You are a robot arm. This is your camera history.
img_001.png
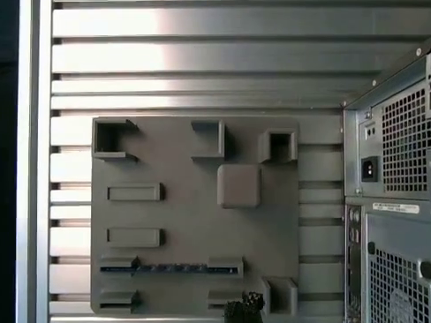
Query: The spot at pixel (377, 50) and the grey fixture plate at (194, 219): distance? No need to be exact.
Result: approx. 0.27 m
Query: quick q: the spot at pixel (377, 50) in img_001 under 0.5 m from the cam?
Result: yes
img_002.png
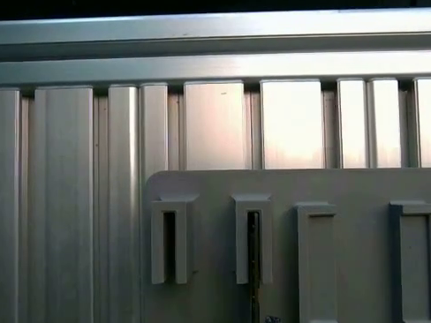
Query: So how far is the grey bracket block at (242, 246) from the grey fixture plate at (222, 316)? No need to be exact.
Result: approx. 0.04 m
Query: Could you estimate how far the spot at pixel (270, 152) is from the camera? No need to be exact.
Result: approx. 0.18 m
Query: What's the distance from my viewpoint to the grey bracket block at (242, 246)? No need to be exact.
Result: approx. 0.15 m
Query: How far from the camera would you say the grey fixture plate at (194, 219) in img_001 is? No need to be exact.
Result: approx. 0.36 m
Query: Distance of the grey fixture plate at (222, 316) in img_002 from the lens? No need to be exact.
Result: approx. 0.17 m
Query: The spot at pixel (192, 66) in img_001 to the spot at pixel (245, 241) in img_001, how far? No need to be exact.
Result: approx. 0.20 m
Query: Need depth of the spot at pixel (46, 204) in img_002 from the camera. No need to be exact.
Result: approx. 0.18 m
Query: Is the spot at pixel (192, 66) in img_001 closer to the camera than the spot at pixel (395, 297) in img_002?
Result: no
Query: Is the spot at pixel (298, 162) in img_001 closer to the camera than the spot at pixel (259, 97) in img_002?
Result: no
